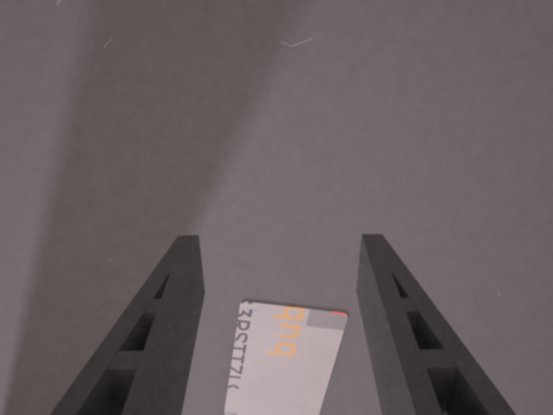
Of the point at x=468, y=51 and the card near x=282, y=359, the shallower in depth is the point at x=468, y=51.
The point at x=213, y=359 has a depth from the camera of 24.8 centimetres.
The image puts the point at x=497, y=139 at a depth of 18.8 centimetres.
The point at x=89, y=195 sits 20.0 centimetres from the camera.
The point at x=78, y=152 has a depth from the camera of 19.1 centimetres.
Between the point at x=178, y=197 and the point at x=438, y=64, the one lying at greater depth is the point at x=178, y=197.
